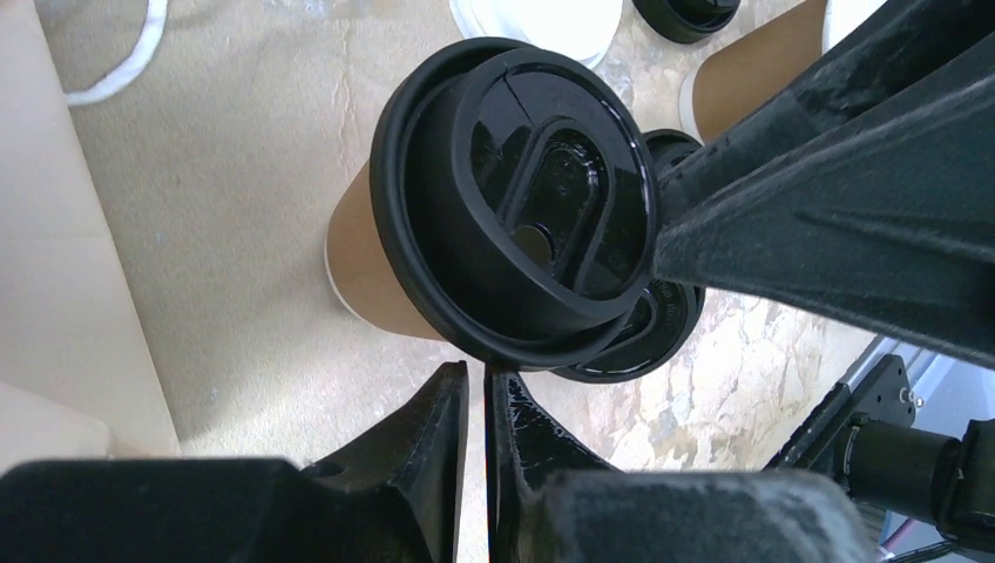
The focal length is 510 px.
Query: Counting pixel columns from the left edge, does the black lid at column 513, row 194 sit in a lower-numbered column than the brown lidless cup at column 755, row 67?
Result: Yes
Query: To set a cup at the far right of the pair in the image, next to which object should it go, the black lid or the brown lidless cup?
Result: The brown lidless cup
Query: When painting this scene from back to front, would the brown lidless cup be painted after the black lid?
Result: No
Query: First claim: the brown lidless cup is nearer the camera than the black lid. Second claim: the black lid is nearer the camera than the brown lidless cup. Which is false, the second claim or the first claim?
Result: The first claim
